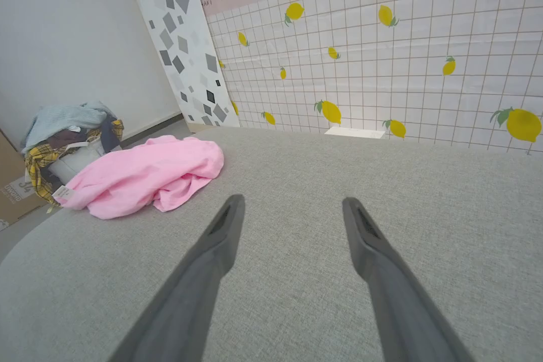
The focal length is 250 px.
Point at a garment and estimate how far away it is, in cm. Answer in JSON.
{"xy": [158, 171], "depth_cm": 34.8}
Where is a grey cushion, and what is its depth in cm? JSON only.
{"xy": [488, 217], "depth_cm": 22.3}
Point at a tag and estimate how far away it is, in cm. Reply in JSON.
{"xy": [64, 192], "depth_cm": 39.7}
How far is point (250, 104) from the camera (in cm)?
122.9
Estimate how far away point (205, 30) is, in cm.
112.9
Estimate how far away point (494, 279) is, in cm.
17.6
